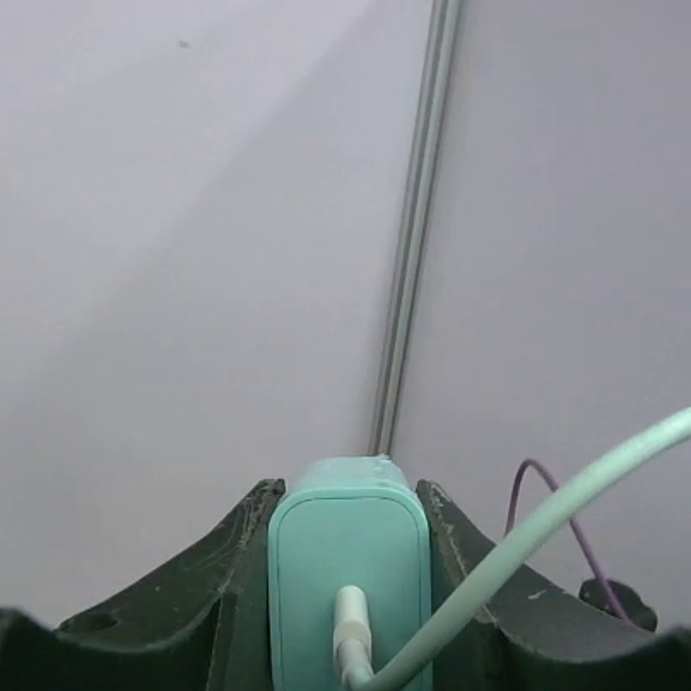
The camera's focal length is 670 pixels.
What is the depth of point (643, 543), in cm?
83.8
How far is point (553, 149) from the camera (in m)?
0.802
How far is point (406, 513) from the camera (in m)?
0.112
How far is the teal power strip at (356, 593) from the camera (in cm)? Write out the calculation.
Physical span ~ 2.7 cm
Edges: (269, 593), (430, 593)
Span in pixels = 430 - 269 = 161 px
Depth = focal length * physical span / span in pixels = 670 * 2.7 / 161 = 11.2 cm
